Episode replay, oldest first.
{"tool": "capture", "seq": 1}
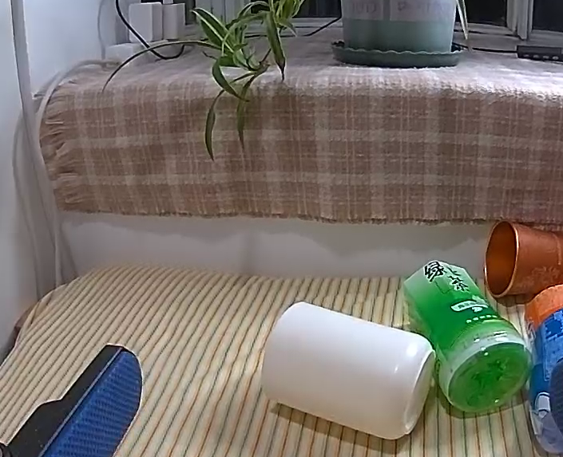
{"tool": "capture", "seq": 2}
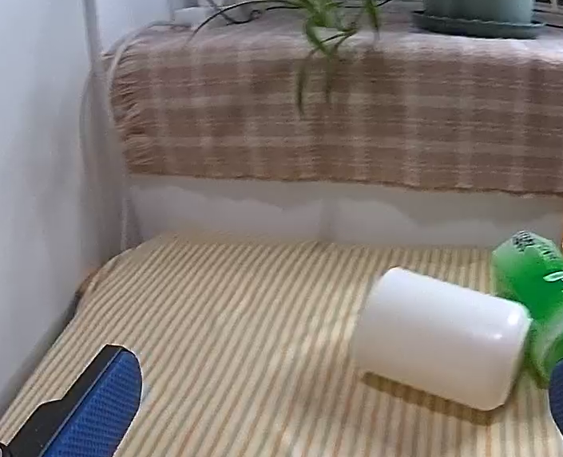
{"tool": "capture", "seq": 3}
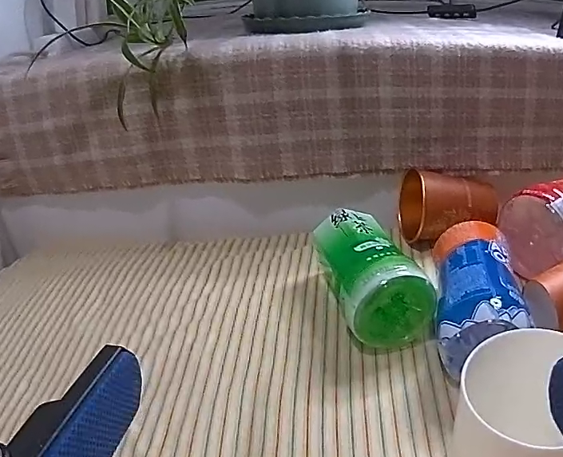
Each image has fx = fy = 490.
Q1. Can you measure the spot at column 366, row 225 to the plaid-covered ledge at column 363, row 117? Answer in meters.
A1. around 0.116 metres

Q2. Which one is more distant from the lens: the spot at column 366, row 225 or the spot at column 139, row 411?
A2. the spot at column 366, row 225

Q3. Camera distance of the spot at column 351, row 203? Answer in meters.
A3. around 0.499 metres

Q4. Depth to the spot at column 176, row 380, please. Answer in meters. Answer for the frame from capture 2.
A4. around 0.332 metres

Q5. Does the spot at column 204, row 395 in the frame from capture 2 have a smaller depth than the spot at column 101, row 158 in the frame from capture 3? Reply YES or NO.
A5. YES

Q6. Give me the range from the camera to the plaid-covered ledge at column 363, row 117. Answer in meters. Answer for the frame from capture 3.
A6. around 0.452 metres

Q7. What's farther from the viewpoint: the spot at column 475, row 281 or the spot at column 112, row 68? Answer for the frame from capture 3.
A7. the spot at column 112, row 68

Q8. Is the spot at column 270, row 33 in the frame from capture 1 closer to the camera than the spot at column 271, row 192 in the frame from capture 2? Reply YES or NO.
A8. YES

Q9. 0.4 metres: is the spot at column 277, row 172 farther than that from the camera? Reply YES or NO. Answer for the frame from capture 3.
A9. YES

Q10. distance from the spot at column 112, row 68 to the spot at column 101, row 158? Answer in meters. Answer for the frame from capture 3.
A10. around 0.094 metres

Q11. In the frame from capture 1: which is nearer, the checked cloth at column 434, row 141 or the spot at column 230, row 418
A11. the spot at column 230, row 418

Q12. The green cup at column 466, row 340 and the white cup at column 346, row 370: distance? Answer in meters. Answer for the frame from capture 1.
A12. around 0.081 metres

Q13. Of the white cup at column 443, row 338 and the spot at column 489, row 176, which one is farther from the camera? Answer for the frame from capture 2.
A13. the spot at column 489, row 176

